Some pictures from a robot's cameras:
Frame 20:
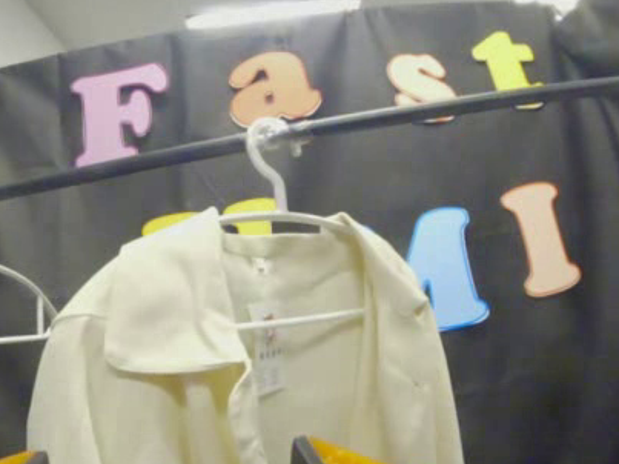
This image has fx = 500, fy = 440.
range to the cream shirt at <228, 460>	320 millimeters.
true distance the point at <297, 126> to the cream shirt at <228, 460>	335 millimeters.
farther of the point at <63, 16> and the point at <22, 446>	The point at <63, 16>.
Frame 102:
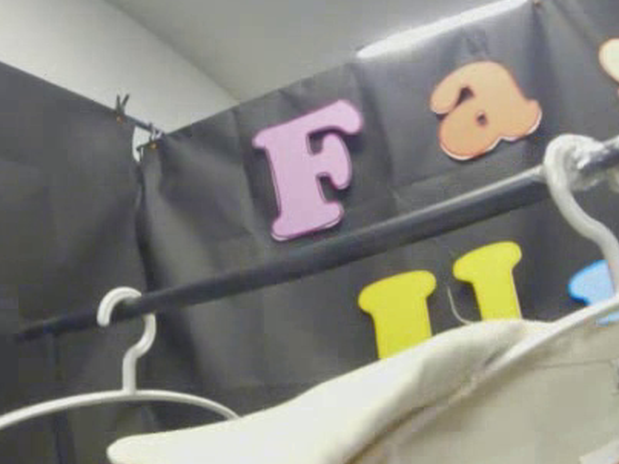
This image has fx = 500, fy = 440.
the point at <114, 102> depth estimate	1456 millimeters.
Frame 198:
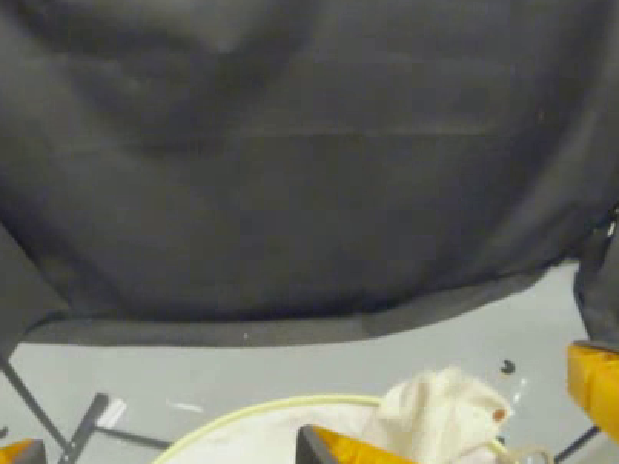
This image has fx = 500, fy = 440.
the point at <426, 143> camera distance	852 millimeters.
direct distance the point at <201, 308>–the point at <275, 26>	656 millimeters.
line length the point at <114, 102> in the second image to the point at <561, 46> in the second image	1344 millimeters.
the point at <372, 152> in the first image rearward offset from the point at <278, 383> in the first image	718 millimeters.
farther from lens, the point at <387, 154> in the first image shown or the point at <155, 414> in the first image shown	The point at <387, 154> in the first image shown.
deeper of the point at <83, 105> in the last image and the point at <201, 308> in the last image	The point at <201, 308> in the last image.
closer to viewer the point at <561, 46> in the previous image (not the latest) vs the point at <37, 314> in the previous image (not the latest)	The point at <37, 314> in the previous image (not the latest).
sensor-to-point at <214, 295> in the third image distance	1002 millimeters.
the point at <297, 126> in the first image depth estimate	460 millimeters.
